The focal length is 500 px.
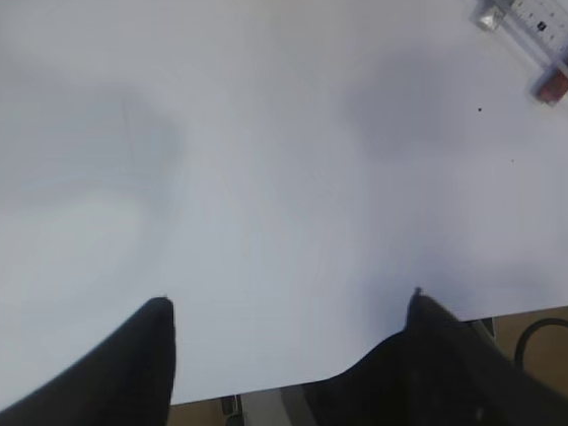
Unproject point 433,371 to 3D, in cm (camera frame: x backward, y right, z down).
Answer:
(-10.1, 3.0, 3.2)

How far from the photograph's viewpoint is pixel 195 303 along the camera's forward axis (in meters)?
0.307

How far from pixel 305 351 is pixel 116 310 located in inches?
4.72

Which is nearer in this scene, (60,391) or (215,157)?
(60,391)

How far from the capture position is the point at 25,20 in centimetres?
28.0

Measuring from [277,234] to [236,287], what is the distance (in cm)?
4.1

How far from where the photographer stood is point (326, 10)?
30.7cm

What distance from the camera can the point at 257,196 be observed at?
0.309 meters

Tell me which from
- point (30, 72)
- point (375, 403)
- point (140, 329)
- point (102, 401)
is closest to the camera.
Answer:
point (102, 401)

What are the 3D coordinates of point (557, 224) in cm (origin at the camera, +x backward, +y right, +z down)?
(-34.3, 18.6, 0.8)

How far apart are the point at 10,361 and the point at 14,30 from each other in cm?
18.9

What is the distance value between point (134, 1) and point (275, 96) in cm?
9.8

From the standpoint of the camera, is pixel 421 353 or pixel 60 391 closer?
pixel 60 391

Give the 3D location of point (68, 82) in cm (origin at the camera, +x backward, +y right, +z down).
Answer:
(-28.6, -12.4, -7.5)

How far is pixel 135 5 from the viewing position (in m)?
0.289

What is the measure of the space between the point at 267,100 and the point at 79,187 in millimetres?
122

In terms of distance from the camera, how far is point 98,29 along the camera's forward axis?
287 millimetres

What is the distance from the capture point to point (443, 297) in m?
0.334

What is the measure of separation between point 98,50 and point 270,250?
15.5 centimetres

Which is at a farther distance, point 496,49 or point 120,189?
point 496,49

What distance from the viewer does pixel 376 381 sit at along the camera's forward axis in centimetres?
33.3

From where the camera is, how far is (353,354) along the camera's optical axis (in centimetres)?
32.7

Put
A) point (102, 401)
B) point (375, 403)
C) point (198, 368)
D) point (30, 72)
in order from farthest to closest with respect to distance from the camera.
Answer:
point (375, 403), point (198, 368), point (30, 72), point (102, 401)
